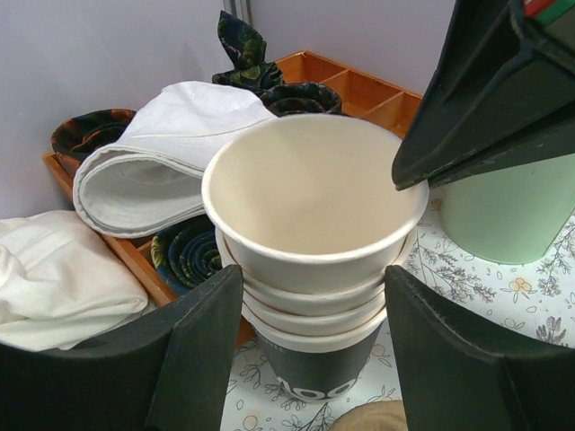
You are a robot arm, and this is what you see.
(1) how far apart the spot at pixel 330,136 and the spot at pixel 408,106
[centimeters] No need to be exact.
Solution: 30 centimeters
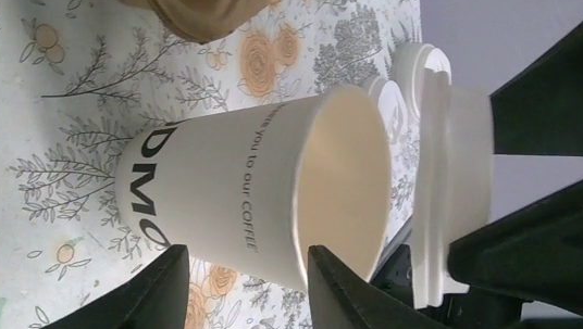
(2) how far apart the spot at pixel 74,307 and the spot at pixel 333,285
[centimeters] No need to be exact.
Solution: 15 centimeters
